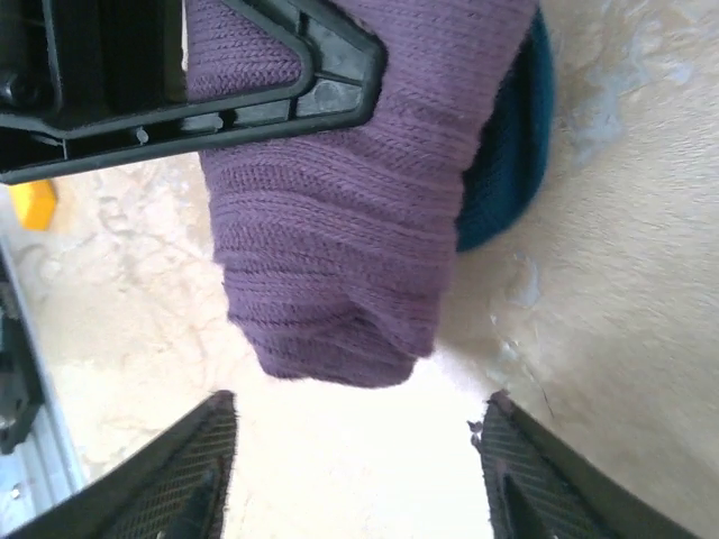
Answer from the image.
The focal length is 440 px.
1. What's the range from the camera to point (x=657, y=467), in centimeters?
Approximately 9.7 centimeters
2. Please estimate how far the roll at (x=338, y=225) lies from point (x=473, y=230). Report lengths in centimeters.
Approximately 4.9 centimeters
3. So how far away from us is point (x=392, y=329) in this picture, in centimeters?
Approximately 9.5 centimeters
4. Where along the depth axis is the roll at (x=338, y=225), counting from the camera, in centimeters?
Approximately 8.6 centimeters
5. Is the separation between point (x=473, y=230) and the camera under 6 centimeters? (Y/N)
N
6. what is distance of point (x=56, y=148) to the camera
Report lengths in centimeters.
Approximately 9.6 centimeters
